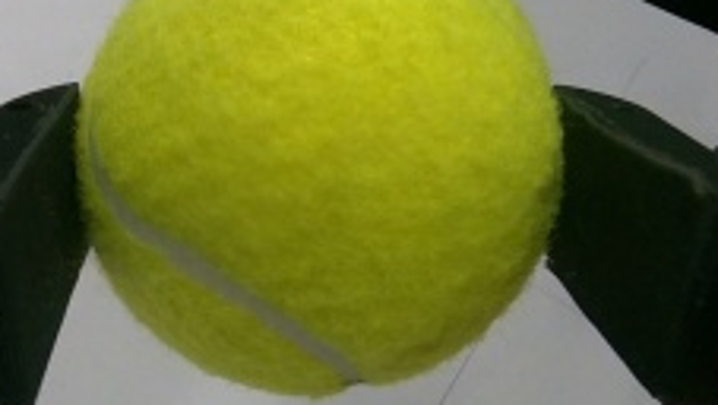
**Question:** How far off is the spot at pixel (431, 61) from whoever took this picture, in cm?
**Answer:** 6.8 cm.

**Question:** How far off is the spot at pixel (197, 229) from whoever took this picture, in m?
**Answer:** Close to 0.067 m.

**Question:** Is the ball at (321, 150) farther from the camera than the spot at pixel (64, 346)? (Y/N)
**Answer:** N.

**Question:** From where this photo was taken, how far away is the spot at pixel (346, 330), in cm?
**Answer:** 7.1 cm, roughly.

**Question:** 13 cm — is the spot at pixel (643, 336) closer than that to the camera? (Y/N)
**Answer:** Y.

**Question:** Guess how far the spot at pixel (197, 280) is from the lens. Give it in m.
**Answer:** 0.070 m or so.

